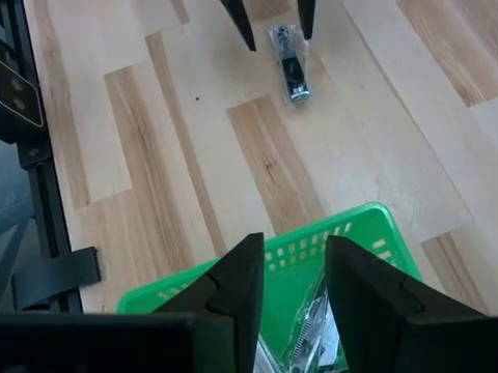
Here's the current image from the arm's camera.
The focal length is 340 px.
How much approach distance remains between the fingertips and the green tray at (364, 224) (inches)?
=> Around 3.1 inches
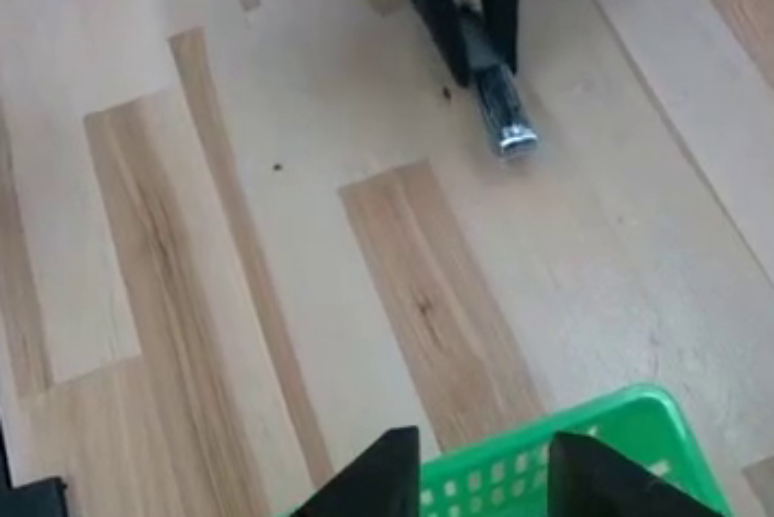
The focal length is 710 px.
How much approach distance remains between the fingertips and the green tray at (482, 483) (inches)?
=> Around 3.0 inches
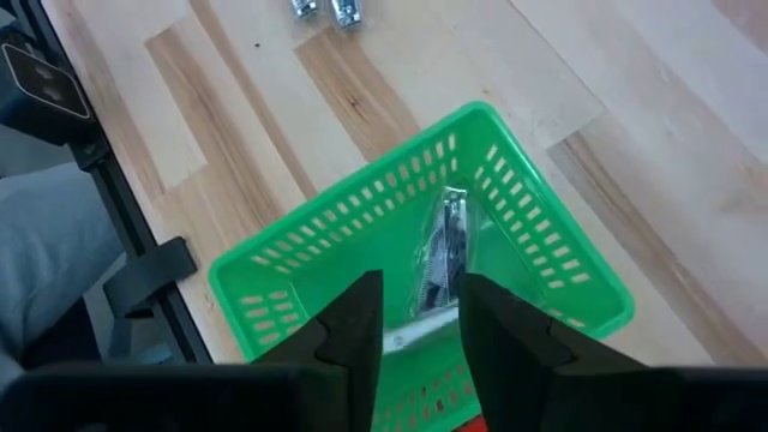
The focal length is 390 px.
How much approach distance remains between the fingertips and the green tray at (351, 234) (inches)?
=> Around 4.2 inches
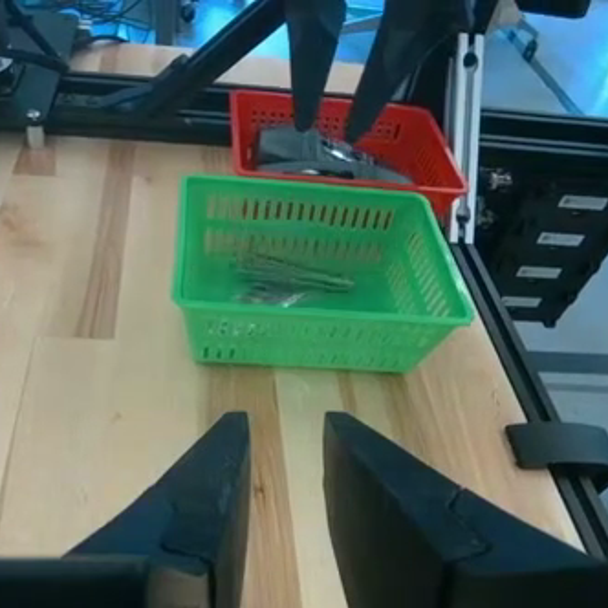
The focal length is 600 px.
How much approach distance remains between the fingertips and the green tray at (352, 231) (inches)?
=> Around 11.2 inches
